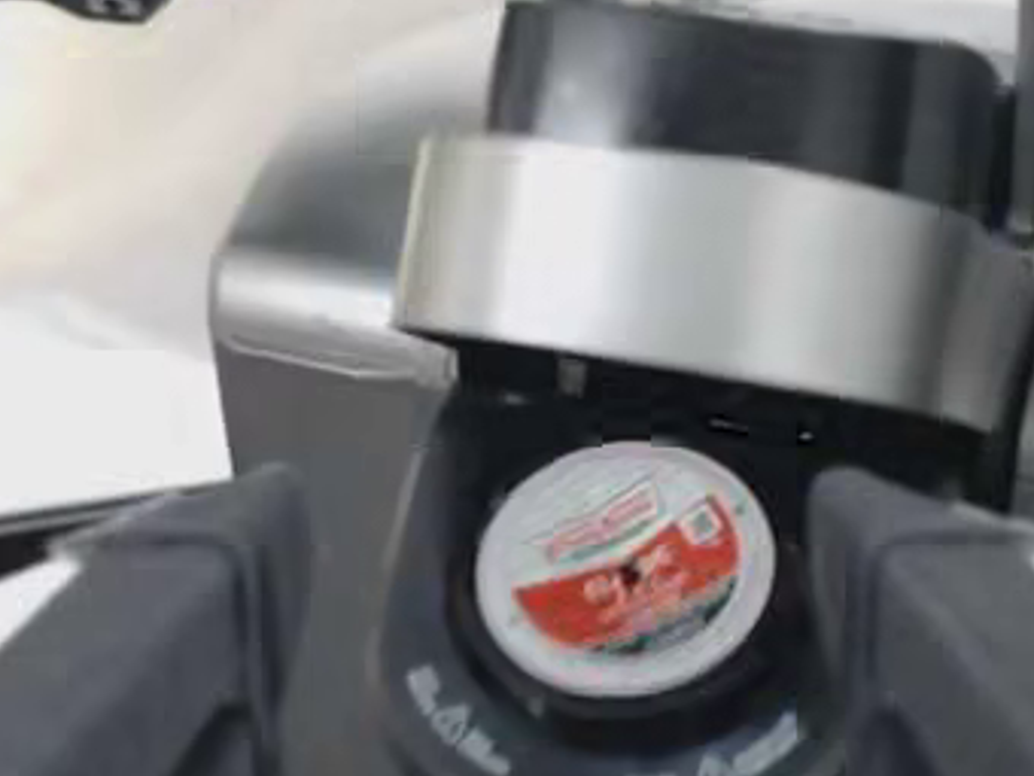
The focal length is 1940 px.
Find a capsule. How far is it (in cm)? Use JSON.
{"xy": [618, 564], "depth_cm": 30.4}
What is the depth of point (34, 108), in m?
0.961
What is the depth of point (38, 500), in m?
0.880
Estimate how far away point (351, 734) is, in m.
0.458
